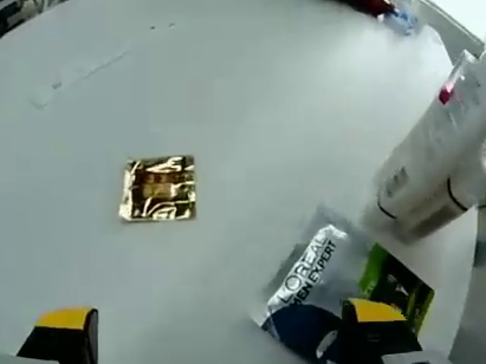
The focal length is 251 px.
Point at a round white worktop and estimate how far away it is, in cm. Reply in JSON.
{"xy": [221, 62], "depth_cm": 31.6}
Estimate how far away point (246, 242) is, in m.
0.193
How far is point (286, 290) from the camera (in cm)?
17.3
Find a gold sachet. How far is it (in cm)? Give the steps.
Location: (160, 188)
Edges: (123, 188), (195, 188)
Apparent size = 195 − 123 = 72 px
Actual size ≈ 6.5 cm
Depth = focal length × actual size / apparent size = 251 × 6.5 / 72 = 22.7 cm
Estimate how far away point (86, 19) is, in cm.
43.1
